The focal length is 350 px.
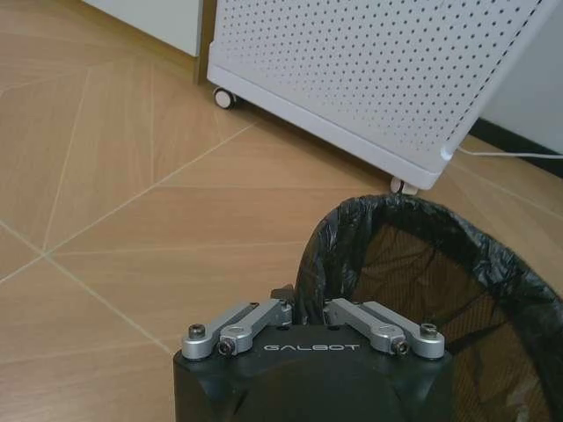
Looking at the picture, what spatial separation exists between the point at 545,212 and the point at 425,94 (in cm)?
52.6

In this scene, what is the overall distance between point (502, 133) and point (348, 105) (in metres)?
0.638

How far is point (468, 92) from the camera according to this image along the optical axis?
0.561 m

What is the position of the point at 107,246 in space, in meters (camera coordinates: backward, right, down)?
(-0.515, -0.262, 0.046)

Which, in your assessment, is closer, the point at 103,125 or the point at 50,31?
the point at 103,125

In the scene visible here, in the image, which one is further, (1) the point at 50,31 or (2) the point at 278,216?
(1) the point at 50,31

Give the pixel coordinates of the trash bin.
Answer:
[422, 290]

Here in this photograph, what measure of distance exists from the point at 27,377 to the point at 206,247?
267 mm

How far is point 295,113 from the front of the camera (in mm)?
741

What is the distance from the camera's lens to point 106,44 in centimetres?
91.4

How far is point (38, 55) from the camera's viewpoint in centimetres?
81.4

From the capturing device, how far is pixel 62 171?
0.595 meters

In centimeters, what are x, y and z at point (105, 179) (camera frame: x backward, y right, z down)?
(-60.3, -31.1, -6.3)

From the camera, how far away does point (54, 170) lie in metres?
0.595

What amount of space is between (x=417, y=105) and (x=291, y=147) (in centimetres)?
28.2

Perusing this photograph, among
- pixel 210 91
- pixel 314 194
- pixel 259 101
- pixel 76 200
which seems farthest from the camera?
pixel 210 91

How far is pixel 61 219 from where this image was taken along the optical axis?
0.530m

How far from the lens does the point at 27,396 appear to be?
349 millimetres
